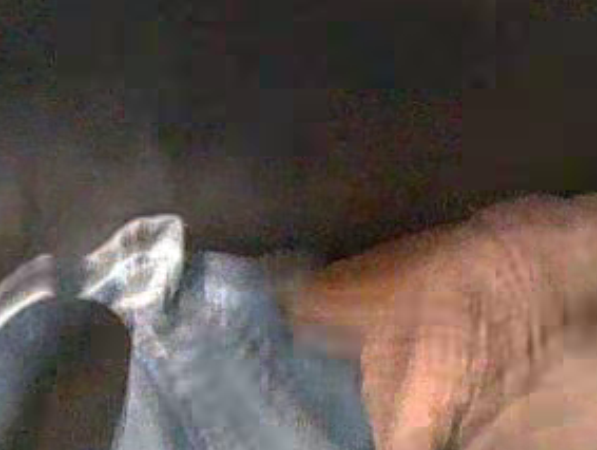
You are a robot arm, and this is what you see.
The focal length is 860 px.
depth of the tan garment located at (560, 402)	16.6 cm.
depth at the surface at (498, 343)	17.4 cm.
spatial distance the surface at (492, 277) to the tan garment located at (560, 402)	2.7 cm.
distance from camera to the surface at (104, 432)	9.0 cm.
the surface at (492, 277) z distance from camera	17.4 cm.
